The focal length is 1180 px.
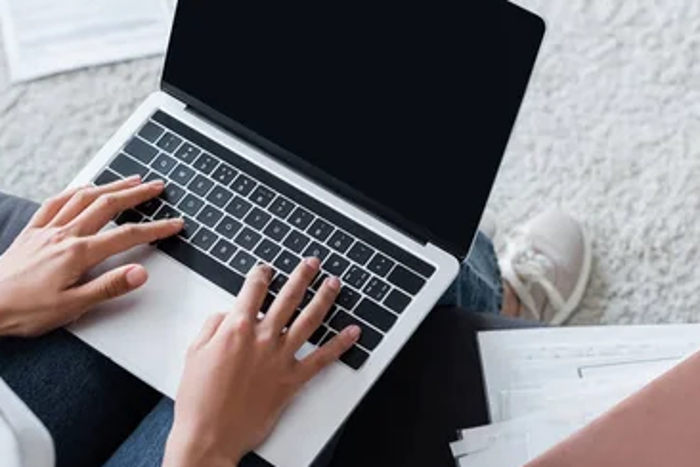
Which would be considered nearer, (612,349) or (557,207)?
(612,349)

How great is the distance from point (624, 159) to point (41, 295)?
835 millimetres

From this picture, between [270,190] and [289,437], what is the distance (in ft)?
0.72

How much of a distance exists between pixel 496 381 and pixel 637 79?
2.32ft

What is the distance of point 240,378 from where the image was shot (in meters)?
0.86

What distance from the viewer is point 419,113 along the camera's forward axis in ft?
2.92

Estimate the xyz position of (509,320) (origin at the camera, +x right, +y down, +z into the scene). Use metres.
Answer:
(0.13, 0.07, 1.00)

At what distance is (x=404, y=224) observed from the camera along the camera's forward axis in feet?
3.13

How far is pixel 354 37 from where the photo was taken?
90cm

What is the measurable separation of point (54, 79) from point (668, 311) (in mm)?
856

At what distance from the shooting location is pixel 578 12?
158cm

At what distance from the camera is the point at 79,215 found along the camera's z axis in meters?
0.96

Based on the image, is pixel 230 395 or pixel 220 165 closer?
pixel 230 395

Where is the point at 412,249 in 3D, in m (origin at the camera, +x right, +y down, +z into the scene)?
(0.05, 0.01, 0.95)

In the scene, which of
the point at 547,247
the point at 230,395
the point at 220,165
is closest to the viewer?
the point at 230,395

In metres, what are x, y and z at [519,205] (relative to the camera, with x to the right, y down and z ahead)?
(0.21, -0.03, 1.48)

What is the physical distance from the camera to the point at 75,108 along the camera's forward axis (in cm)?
158

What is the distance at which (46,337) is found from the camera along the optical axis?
0.94m

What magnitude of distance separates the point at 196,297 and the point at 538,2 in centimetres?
83

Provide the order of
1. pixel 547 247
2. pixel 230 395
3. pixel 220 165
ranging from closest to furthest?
pixel 230 395, pixel 220 165, pixel 547 247

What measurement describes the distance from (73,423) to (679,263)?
801 mm

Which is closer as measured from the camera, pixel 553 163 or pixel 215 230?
pixel 215 230

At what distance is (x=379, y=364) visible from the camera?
0.91 m
